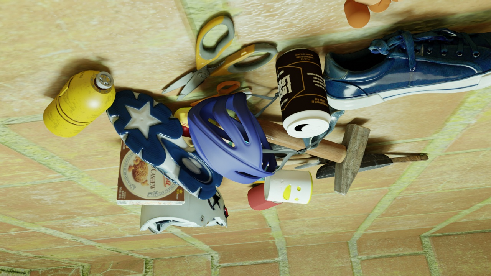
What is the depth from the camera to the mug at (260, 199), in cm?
115.5
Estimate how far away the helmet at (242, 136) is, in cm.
60.9
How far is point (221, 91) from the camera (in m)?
0.657
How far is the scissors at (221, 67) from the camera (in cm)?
57.4
